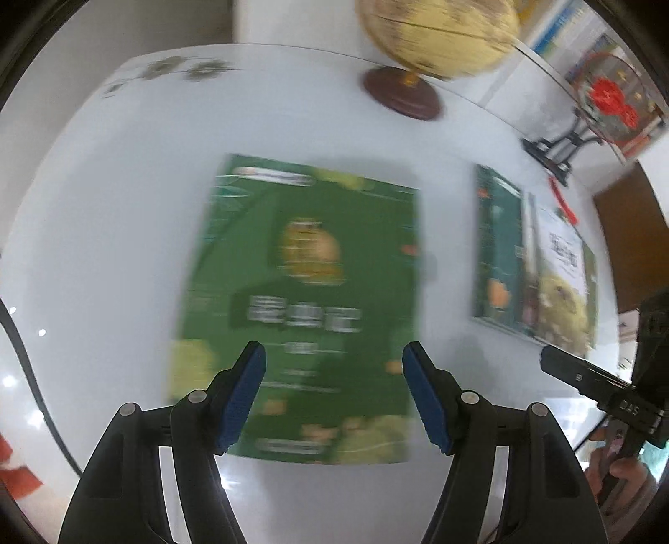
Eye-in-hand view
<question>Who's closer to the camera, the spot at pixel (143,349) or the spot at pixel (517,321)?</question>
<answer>spot at pixel (143,349)</answer>
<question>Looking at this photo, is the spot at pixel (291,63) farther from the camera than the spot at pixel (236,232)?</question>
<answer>yes</answer>
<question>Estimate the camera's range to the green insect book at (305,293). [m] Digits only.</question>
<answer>0.157</answer>
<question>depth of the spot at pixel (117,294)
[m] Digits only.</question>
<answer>0.160</answer>
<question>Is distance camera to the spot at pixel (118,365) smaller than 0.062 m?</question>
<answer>no</answer>
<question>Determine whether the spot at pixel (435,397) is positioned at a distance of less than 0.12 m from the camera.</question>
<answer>yes</answer>
